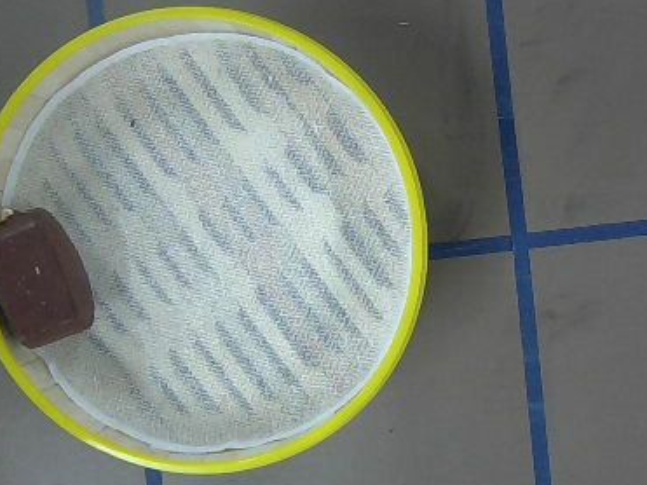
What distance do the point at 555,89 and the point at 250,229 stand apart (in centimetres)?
20.8

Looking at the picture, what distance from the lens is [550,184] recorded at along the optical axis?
1.604ft

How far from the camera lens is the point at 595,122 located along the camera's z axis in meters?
0.485

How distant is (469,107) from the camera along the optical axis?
19.42 inches

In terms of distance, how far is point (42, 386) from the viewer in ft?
1.354

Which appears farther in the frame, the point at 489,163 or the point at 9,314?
the point at 489,163

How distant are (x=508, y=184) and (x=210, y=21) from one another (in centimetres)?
20.5

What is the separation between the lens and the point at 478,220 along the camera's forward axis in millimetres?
494

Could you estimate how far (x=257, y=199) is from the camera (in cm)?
42.4

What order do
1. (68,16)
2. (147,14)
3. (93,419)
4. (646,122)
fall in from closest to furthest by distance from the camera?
(147,14) → (93,419) → (646,122) → (68,16)

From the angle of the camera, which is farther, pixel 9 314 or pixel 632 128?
pixel 632 128

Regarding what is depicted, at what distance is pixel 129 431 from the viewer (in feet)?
1.383

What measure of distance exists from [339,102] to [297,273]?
0.295 feet

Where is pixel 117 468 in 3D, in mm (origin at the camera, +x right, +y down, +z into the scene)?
(-129, 143, 523)

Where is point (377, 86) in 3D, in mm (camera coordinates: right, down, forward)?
(33, -96, 500)

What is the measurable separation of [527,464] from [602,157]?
7.75 inches

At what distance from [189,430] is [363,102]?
190mm

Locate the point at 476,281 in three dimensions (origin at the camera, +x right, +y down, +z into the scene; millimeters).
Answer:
(95, 24, 495)

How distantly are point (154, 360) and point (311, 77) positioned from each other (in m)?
0.169

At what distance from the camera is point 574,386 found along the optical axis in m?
0.490

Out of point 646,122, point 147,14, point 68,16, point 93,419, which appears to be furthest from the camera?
point 68,16

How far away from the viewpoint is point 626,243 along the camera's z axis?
1.590 ft

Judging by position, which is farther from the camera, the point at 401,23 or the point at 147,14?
the point at 401,23
